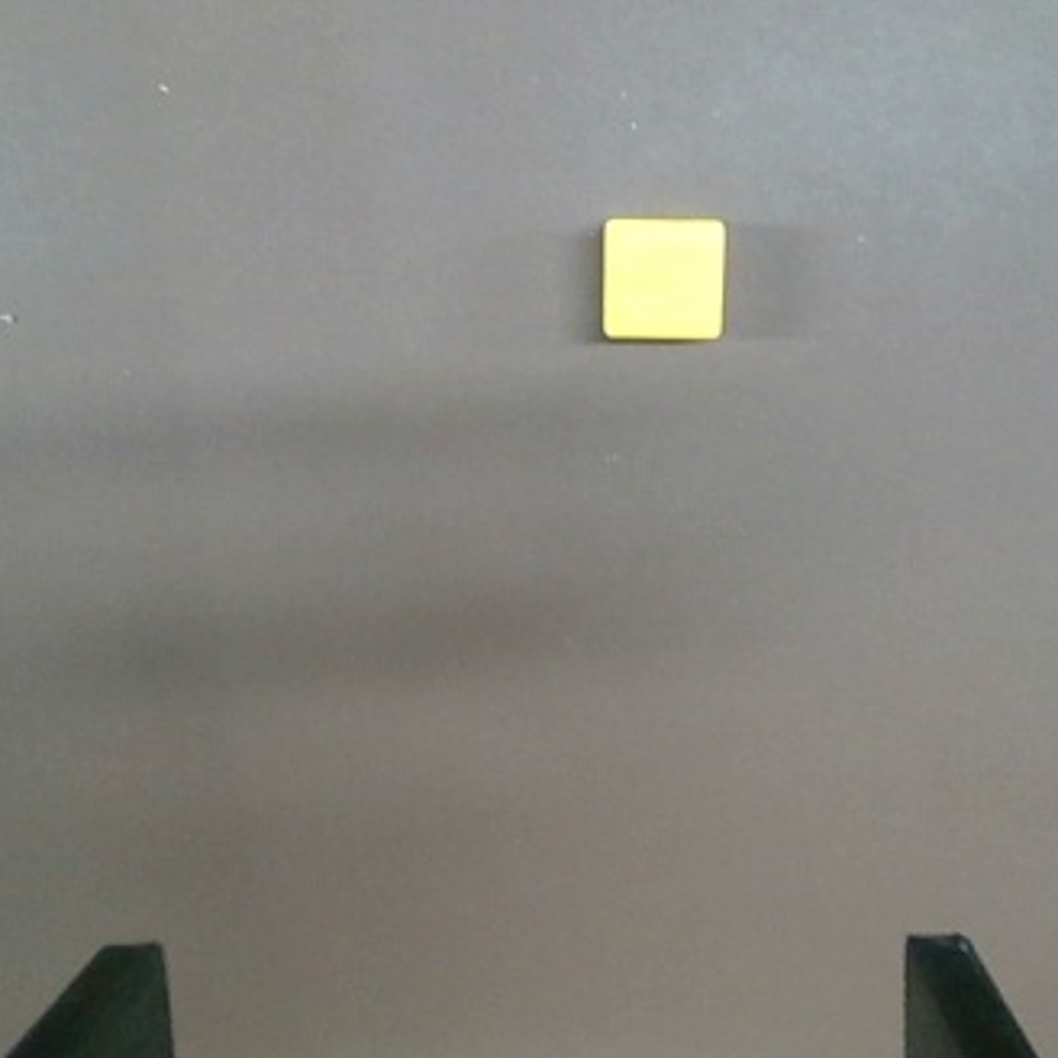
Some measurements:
**Question:** 5 in of clearance, enough for the block at pixel (666,266)?
A: Yes B: No
**Answer:** A: Yes

**Question:** For this image, determine the depth of the block at pixel (666,266).
A: 37 in B: 21 in
**Answer:** B: 21 in

